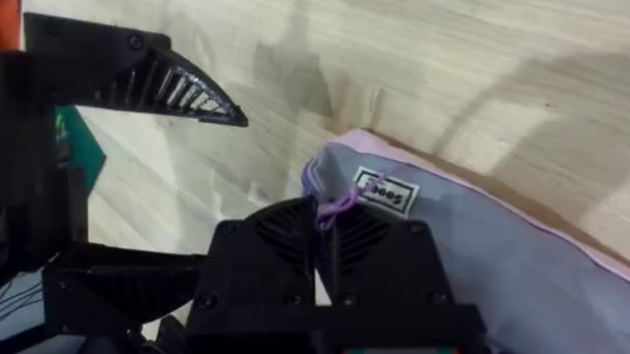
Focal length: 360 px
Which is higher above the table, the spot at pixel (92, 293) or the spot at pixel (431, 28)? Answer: It's the spot at pixel (92, 293).
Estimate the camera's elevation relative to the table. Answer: It's 24.8 cm up.
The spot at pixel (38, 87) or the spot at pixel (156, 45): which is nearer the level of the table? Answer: The spot at pixel (156, 45) is lower.
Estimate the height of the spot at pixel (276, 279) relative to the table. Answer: Its height is 17.5 cm.
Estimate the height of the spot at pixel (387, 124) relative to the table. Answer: Its height is 0.0 cm.
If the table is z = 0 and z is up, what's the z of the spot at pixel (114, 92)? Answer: Its height is 14.7 cm.
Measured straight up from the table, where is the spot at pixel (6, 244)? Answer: It's 18.0 cm up.
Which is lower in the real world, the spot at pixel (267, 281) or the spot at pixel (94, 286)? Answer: The spot at pixel (94, 286) is lower.
